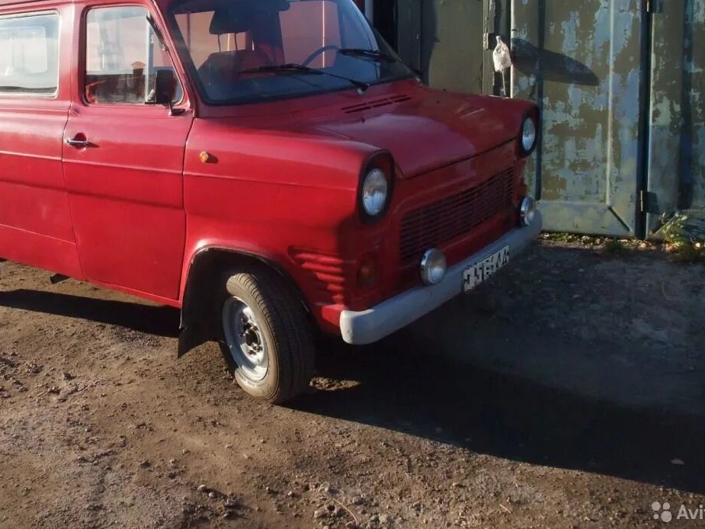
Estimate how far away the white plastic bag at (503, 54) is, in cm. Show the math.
Edges: (497, 35), (503, 72)
Physical span ≈ 30.0 cm
Apparent span = sqrt((503 - 497)^2 + (72 - 35)^2) = 37 px
Focal length ≈ 820 px
Depth = focal length * physical span / apparent span = 820 * 30.0 / 37 = 664.9 cm
